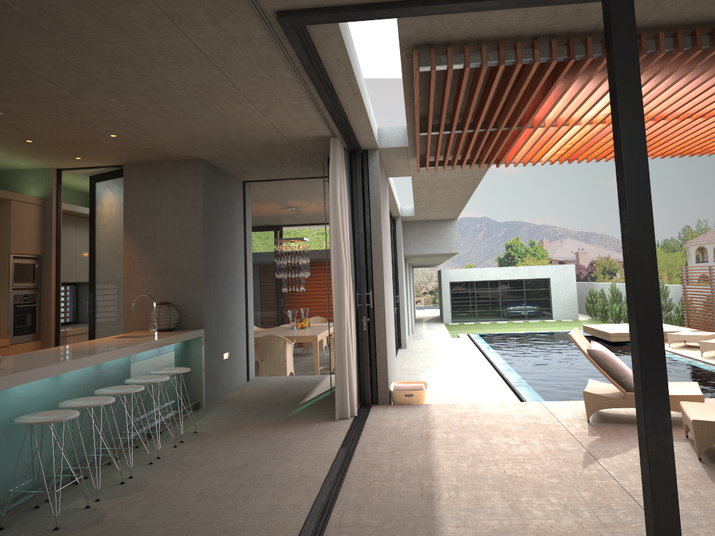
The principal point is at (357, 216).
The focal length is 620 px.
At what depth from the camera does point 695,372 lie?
400 inches

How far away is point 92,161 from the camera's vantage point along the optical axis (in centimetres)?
744

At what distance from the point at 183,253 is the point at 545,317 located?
27273 millimetres

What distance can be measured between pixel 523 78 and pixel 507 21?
2.42ft

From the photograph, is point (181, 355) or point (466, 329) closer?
point (181, 355)

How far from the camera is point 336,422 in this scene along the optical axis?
6.15 metres

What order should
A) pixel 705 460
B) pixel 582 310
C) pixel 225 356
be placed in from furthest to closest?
pixel 582 310
pixel 225 356
pixel 705 460

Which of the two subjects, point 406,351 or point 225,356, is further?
point 406,351

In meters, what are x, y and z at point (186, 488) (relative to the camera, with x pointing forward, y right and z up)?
(4.33, -1.20, -1.91)

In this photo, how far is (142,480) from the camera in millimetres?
4541

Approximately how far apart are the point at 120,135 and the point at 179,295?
6.96 ft

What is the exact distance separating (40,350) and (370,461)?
3.01m

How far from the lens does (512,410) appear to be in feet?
21.3

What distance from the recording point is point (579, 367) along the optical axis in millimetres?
11169

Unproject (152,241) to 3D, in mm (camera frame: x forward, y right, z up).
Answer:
(7490, -2487, -311)

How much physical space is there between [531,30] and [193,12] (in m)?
2.10

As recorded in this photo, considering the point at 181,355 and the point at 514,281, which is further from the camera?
the point at 514,281

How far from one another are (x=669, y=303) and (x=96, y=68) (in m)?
21.7

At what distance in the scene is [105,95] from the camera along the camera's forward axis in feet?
16.2

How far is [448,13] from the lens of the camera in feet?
11.6

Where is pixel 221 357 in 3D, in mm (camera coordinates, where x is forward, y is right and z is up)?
(7900, -1739, -1812)

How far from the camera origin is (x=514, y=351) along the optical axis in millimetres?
13817

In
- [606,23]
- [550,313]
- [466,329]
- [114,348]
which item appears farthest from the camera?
[550,313]
